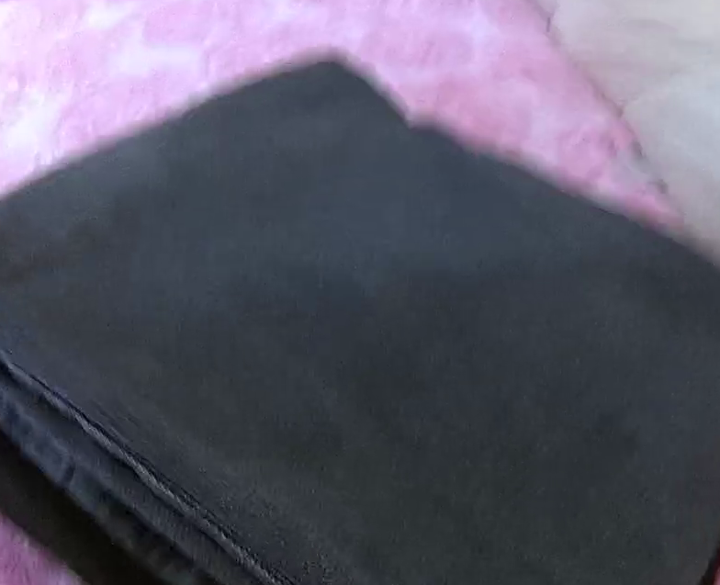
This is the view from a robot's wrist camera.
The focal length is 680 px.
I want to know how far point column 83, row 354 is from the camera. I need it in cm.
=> 17.5 centimetres
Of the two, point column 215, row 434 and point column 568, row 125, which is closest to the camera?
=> point column 215, row 434
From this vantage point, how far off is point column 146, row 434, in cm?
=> 14.7 centimetres
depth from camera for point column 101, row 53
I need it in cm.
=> 49.0 centimetres
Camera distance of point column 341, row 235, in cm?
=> 24.0 centimetres
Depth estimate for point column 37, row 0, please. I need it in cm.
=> 57.5 centimetres
